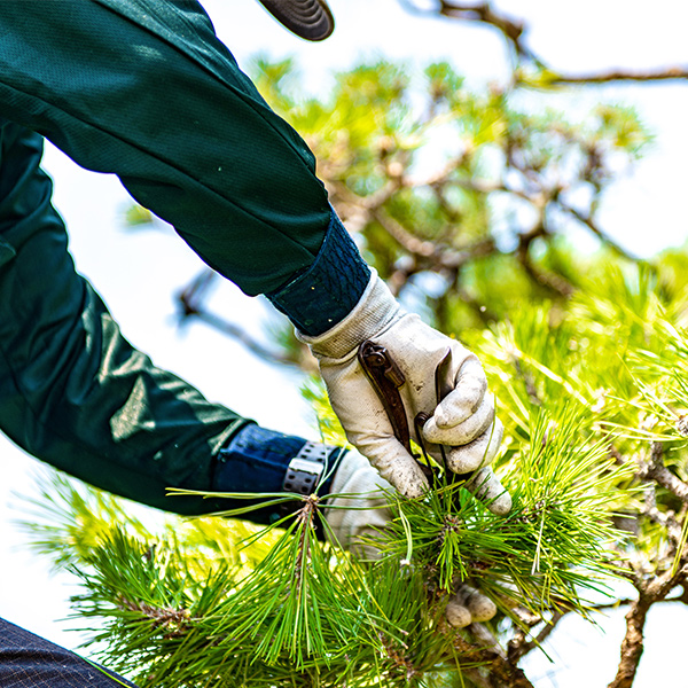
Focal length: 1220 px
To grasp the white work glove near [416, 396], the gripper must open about 4 in.
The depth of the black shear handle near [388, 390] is 37 in.
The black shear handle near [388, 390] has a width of 1 in.
